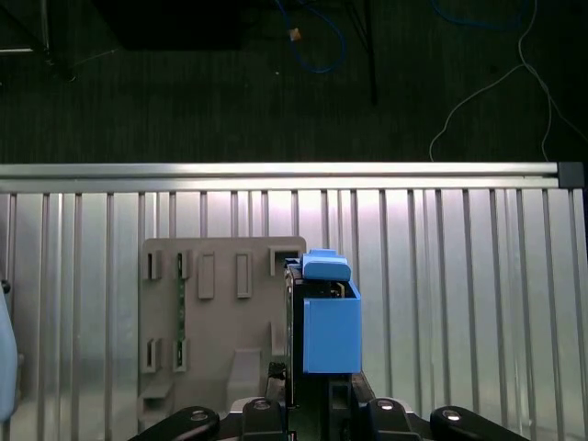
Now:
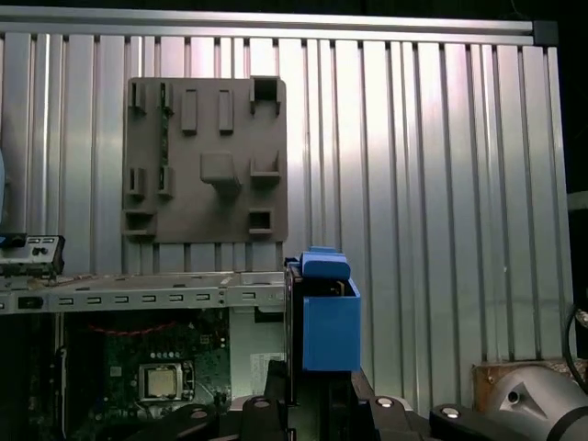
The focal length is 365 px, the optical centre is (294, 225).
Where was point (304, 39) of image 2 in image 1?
[324, 190]
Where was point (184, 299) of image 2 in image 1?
out of view
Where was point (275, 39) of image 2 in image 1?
[294, 191]
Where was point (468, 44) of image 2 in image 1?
[492, 189]
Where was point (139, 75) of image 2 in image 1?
[154, 236]
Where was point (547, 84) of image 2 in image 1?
[572, 228]
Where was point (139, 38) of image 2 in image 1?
[153, 194]
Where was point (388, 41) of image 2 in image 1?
[410, 189]
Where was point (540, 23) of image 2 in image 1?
[565, 164]
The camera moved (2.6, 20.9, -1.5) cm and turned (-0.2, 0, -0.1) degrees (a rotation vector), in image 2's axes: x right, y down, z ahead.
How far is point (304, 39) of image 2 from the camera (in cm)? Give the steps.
Same point in image 1: (324, 190)
Lens distortion: small
Without the rotation = (324, 190) rotated by (0.2, 0, 0.1) degrees = (324, 189)
Disparity in y = 189 − 39 = 150 px
Pixels from centre = 189 − 225 = -36 px
Depth = (focal length × move down − pixels from centre × move ahead) ÷ disparity = (365 × 20.9 − (-36) × (-1.5)) ÷ 150 = (7628.5 − 54) ÷ 150 = 7574.5 ÷ 150 = 50.5 cm
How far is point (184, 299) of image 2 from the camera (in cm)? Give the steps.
Same point in image 1: out of view, so can't triangulate
Depth by eye ≈ 29.8 cm
